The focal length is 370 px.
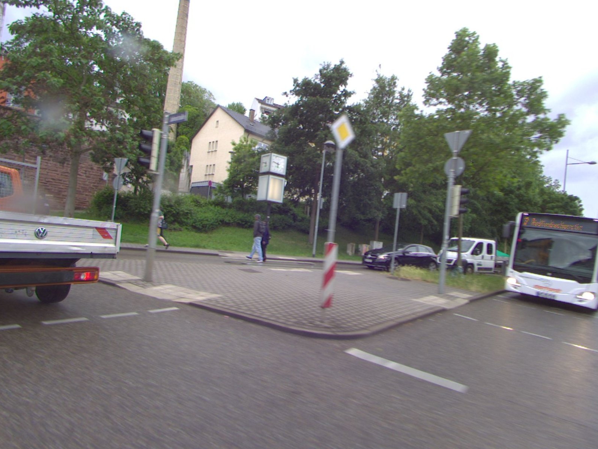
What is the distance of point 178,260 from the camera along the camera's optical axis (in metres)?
13.3

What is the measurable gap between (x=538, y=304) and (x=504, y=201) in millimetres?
20738

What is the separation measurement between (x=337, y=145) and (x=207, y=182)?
42.0 meters

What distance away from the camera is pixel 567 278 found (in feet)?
35.7

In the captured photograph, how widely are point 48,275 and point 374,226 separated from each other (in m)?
35.3

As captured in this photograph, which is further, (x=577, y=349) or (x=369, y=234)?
(x=369, y=234)

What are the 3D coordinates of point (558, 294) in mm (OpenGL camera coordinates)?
(8032, -2073, -11002)

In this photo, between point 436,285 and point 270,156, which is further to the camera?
point 270,156

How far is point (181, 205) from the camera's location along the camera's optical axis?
927 inches

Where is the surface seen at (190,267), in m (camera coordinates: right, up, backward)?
(-3.16, -1.20, -10.84)

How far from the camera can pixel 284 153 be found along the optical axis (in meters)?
24.3

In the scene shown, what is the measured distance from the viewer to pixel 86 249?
4521mm

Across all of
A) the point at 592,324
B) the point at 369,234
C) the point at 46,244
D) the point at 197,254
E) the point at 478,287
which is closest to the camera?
the point at 46,244

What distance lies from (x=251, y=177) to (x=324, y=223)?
7197 mm

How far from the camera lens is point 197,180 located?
156 feet

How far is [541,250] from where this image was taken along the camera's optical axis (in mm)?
13607

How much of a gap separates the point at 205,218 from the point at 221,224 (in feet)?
7.00

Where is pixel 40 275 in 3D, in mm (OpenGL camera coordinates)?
(-3183, -608, -4701)

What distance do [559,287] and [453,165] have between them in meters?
4.95

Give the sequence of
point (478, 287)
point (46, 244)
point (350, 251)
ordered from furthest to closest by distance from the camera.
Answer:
point (350, 251), point (478, 287), point (46, 244)

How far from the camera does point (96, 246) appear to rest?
15.1 feet

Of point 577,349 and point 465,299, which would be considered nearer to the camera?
point 577,349

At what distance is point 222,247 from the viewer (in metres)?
19.2
